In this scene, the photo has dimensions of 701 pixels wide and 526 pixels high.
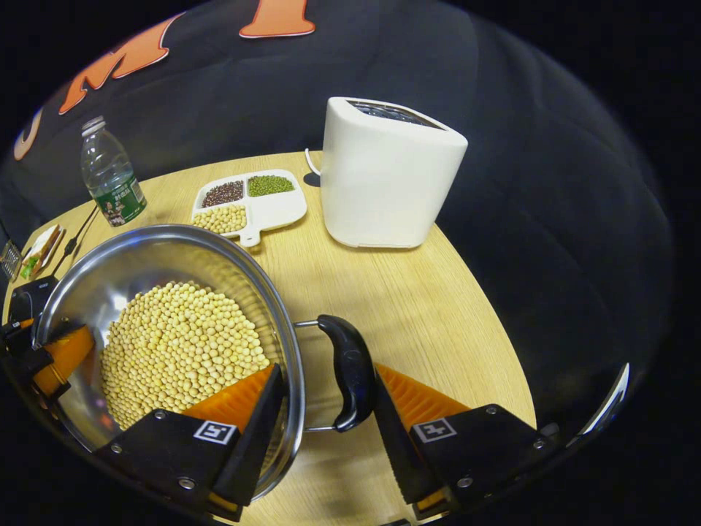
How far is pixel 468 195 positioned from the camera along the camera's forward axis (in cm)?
63.8

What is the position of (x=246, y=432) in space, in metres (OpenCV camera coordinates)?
(-0.038, 0.075, 0.061)

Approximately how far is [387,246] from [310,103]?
0.457 m

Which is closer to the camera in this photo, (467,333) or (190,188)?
(467,333)

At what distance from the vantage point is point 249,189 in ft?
1.050

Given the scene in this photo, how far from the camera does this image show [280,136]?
47.7cm

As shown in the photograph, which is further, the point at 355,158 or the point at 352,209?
the point at 352,209

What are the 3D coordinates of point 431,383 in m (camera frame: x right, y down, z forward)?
(0.075, 0.118, 0.171)

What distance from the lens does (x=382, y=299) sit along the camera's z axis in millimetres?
229

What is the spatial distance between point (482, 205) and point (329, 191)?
57.5 cm

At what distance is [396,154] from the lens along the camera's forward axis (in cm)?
17.5

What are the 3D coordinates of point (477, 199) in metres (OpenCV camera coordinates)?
(0.396, -0.218, 0.618)

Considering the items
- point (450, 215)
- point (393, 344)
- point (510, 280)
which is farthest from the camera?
point (450, 215)

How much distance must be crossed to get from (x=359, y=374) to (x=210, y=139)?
2.006 ft

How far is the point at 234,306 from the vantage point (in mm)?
179

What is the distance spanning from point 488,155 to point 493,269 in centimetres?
39.6

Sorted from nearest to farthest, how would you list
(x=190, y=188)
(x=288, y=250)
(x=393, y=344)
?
(x=393, y=344) < (x=288, y=250) < (x=190, y=188)

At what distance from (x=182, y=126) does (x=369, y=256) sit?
0.552 metres

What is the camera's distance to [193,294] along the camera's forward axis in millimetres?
179

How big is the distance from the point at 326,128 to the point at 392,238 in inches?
7.46

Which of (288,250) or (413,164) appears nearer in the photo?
(413,164)

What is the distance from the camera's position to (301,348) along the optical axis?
7.14 inches

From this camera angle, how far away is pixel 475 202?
2.069 ft
